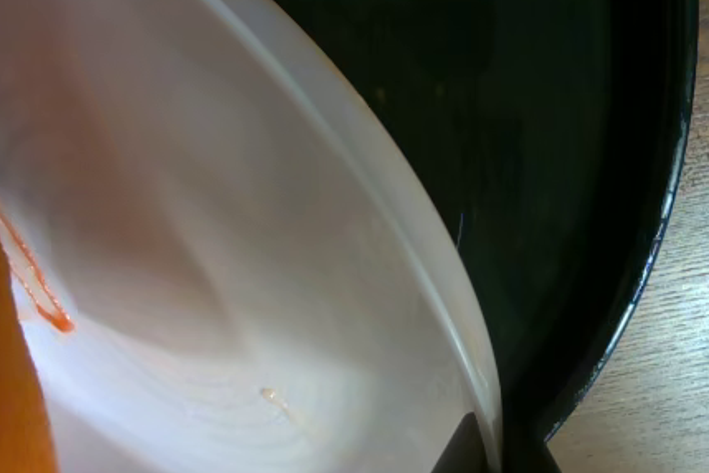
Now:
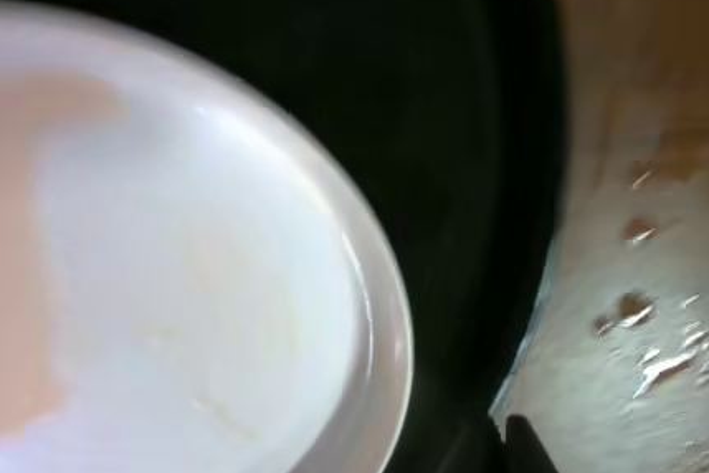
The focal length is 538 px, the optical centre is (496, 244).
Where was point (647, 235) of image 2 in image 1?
out of view
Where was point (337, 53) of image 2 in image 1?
out of view
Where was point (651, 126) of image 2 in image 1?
out of view
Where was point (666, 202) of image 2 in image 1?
out of view
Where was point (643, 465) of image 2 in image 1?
out of view
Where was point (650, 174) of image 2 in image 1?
out of view
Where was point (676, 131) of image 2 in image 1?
out of view
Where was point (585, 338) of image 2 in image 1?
out of view
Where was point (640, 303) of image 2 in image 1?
out of view
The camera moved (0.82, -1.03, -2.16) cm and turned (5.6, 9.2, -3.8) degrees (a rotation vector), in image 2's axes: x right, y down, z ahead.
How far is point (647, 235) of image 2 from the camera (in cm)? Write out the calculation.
Same point in image 1: out of view, so can't triangulate
Estimated depth: about 20.7 cm
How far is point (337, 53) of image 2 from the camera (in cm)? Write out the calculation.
Same point in image 1: out of view, so can't triangulate
Estimated depth: about 16.2 cm
